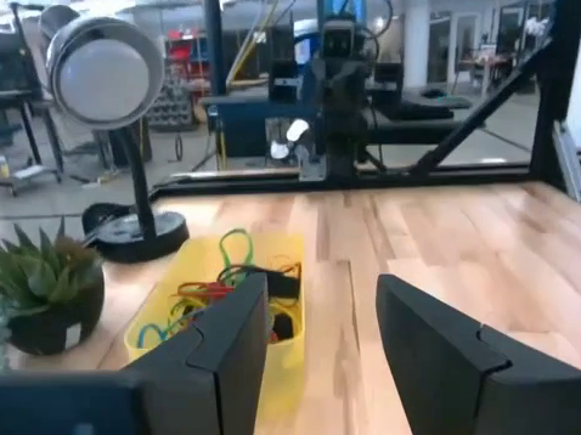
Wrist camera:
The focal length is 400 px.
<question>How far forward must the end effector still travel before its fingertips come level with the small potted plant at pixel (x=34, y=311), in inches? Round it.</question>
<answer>7</answer>
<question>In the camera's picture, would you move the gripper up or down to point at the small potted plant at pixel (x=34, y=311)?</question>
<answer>down</answer>
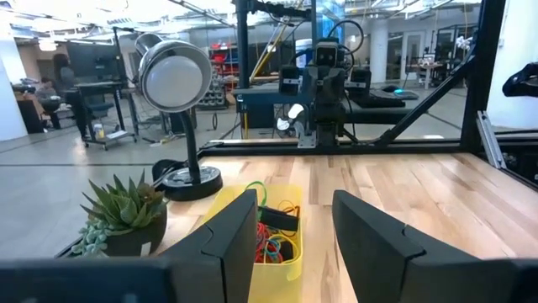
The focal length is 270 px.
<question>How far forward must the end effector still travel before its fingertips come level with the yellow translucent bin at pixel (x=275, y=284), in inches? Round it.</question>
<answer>4</answer>
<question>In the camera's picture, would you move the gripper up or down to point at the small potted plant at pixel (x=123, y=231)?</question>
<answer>down</answer>
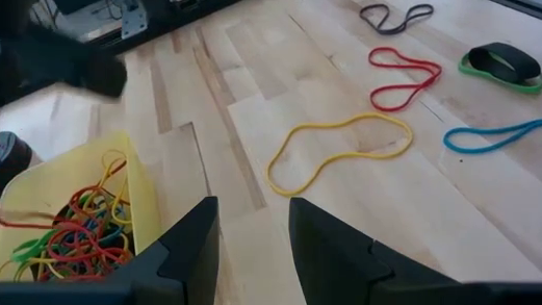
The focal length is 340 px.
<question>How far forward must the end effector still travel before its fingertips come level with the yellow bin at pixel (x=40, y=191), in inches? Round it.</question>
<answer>8</answer>
